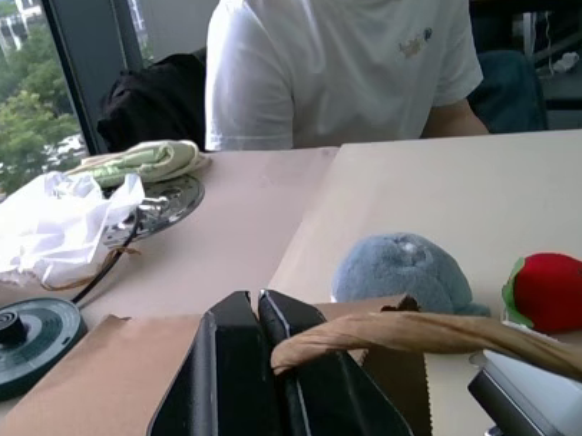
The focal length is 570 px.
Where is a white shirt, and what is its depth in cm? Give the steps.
Pixel: (349, 38)
Endpoints: (207, 43), (473, 43)
Span in the image = 473 - 207 = 266 px
Actual span: about 40.1 cm
Distance = focal length * actual span / span in the image = 570 * 40.1 / 266 = 85.9 cm
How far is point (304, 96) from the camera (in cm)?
83.0
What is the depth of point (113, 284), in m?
0.51
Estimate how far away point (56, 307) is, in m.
0.48
